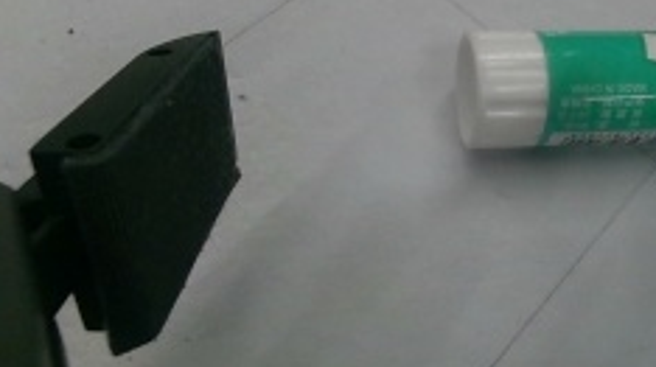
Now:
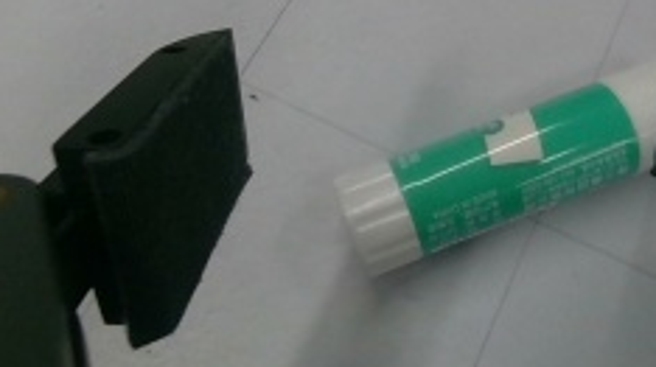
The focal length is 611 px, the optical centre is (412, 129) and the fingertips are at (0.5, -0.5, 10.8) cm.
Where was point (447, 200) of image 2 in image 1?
[592, 76]
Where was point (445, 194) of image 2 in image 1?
[592, 69]
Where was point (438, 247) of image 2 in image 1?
[559, 135]
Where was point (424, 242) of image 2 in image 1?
[551, 117]
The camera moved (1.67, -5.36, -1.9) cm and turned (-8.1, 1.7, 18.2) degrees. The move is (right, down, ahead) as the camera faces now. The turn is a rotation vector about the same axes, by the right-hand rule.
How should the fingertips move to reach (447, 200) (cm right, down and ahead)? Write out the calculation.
In image 1: (592, 76)
Lens distortion: small
With the camera's turn undone = (592, 76) rotated by (8.1, -1.7, -18.2) degrees = (538, -63)
Disparity in y = -63 - 200 = -263 px
Pixels from centre = -63 - 129 = -192 px
Depth = (focal length × move down - pixels from centre × move ahead) / disparity = (611 × (-5.36) - (-192) × (-1.9)) / (-263) = (-3274.96 - 364.8) / (-263) = -3639.76 / (-263) = 13.8 cm
Right of the camera = (x - centre x) × depth / focal length = (447 - 412) × 13.8 / 611 = 0.8 cm
Down from the camera = (y - centre y) × depth / focal length = (200 - 129) × 13.8 / 611 = 1.6 cm
From the fingertips = (right, down, depth) - fingertips = (0.8, 1.6, 13.8) - (0.5, -0.5, 10.8) = (0.3, 2.1, 3.0) cm
Would closing now pinch that exact spot? no
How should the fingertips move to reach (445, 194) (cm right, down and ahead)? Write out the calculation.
In image 1: (592, 69)
Lens distortion: small
With the camera's turn undone = (592, 69) rotated by (8.1, -1.7, -18.2) degrees = (536, -70)
Disparity in y = -70 - 194 = -264 px
Pixels from centre = -70 - 129 = -199 px
Depth = (focal length × move down - pixels from centre × move ahead) / disparity = (611 × (-5.36) - (-199) × (-1.9)) / (-264) = (-3274.96 - 378.1) / (-264) = -3653.06 / (-264) = 13.8 cm
Right of the camera = (x - centre x) × depth / focal length = (445 - 412) × 13.8 / 611 = 0.7 cm
Down from the camera = (y - centre y) × depth / focal length = (194 - 129) × 13.8 / 611 = 1.5 cm
From the fingertips = (right, down, depth) - fingertips = (0.7, 1.5, 13.8) - (0.5, -0.5, 10.8) = (0.2, 2.0, 3.0) cm
Would closing now pinch that exact spot? no
